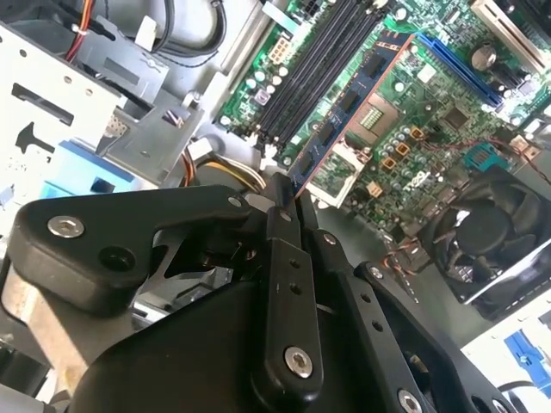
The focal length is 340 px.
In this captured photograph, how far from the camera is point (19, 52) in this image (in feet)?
0.499

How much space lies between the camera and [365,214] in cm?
37.1

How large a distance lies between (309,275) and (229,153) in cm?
26.9

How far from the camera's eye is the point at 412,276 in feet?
1.087

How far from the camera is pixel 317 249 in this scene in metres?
0.112

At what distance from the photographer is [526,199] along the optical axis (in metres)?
0.247

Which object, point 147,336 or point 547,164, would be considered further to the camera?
point 547,164

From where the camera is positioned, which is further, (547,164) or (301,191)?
(547,164)

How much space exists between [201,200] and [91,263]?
39 millimetres

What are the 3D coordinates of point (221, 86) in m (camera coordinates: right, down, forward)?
(-0.048, -0.107, 0.305)

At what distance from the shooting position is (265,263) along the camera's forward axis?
0.091 meters

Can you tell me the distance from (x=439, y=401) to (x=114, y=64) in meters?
0.276

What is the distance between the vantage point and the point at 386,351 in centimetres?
7.3

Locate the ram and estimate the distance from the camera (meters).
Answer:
(354, 104), 0.138 meters

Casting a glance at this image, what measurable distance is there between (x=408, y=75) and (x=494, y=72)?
0.075 m

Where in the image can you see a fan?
(490, 231)

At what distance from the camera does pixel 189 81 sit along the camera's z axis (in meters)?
0.311

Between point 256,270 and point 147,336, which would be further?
point 256,270

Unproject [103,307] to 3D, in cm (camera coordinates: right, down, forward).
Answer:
(-3.3, 2.0, 6.5)
